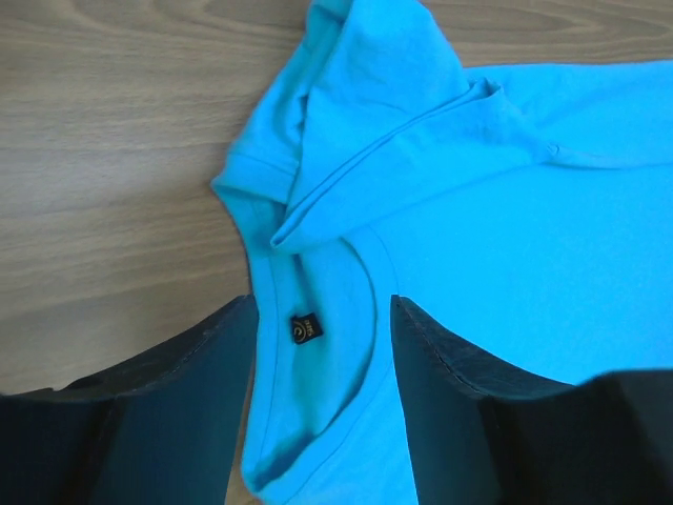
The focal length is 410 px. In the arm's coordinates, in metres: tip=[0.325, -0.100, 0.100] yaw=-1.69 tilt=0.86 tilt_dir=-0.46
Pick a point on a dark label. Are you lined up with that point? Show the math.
Dark label: pixel (307, 328)
Going straight down, the gripper lands at: (274, 275)
Gap right in the picture ≈ 0.017 m
Gap up in the picture ≈ -0.030 m
Picture right, in the arm's axes = (cos(yaw), sin(yaw)) = (cos(-1.69), sin(-1.69)) = (-0.119, -0.993)
Picture up, in the arm's axes = (-sin(yaw), cos(yaw)) = (0.993, -0.119)
Move = gap right × picture right + gap up × picture up = 0.017 × (-0.119, -0.993) + (-0.030) × (0.993, -0.119) = (-0.032, -0.013) m
Goal = tip + move = (0.325, -0.100) + (-0.032, -0.013) = (0.293, -0.113) m
Length of the move = √((-0.032)² + (-0.013)²) = 0.035 m
Lined up (within 0.02 m)? 0.035 ≥ 0.02, so no
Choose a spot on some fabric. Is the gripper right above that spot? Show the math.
Fabric: pixel (496, 195)
Going straight down, the gripper lands at: (274, 275)
Gap right in the picture ≈ 0.155 m
Gap up in the picture ≈ 0.047 m
Picture right, in the arm's axes = (cos(yaw), sin(yaw)) = (cos(-1.69), sin(-1.69)) = (-0.119, -0.993)
Picture up, in the arm's axes = (-sin(yaw), cos(yaw)) = (0.993, -0.119)
Move = gap right × picture right + gap up × picture up = 0.155 × (-0.119, -0.993) + 0.047 × (0.993, -0.119) = (0.028, -0.160) m
Goal = tip + move = (0.325, -0.100) + (0.028, -0.160) = (0.353, -0.260) m
Length of the move = √(0.028² + (-0.160)²) = 0.162 m
Lined up (within 0.02 m)? 0.162 ≥ 0.02, so no
